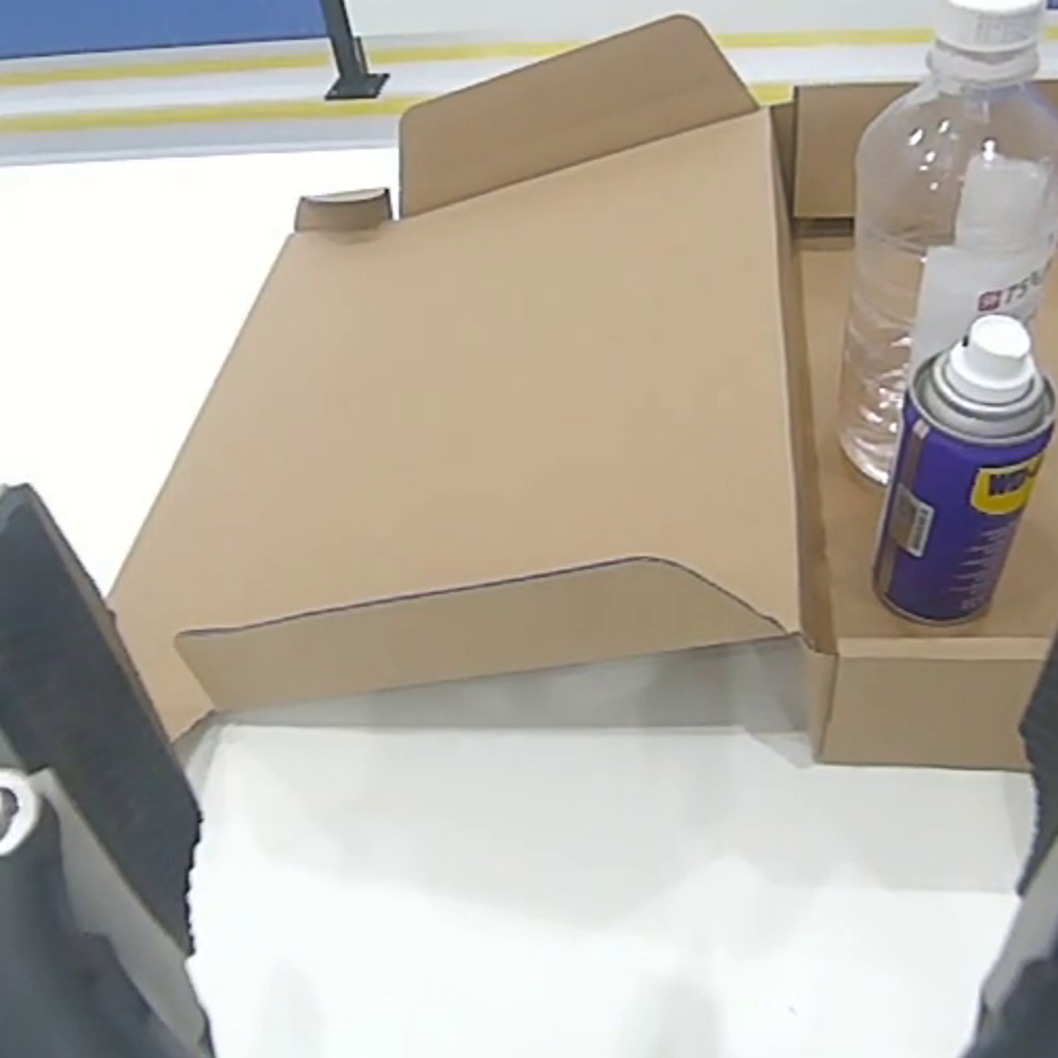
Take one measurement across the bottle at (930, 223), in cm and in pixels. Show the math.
Real size ≈ 6.1 cm
Edge pixels: (858, 218), (1057, 234)
Size in pixels = sqrt((1057 - 858)^2 + (234 - 218)^2) = 200 px
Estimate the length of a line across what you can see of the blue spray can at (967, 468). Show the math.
Real size ≈ 4.1 cm
Edge pixels: (897, 451), (1033, 485)
Size in pixels = sqrt((1033 - 897)^2 + (485 - 451)^2) = 140 px
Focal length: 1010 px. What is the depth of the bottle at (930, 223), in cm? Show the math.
Distance = focal length * real size / size in pixels = 1010 * 6.1 / 200 = 30.8 cm
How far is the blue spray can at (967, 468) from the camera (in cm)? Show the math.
Distance = focal length * real size / size in pixels = 1010 * 4.1 / 140 = 29.6 cm
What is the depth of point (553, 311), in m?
0.43
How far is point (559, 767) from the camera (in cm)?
33.7
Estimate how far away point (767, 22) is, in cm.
236.0
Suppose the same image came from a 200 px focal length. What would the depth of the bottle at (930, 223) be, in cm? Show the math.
Distance = focal length * real size / size in pixels = 200 * 6.1 / 200 = 6.1 cm
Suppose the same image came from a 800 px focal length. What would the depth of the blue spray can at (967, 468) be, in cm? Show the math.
Distance = focal length * real size / size in pixels = 800 * 4.1 / 140 = 23.4 cm
